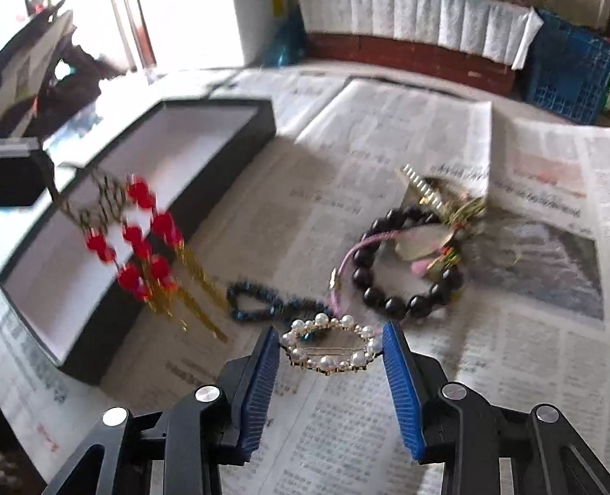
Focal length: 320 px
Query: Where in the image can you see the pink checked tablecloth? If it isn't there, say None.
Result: None
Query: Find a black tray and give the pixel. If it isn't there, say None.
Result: (211, 177)
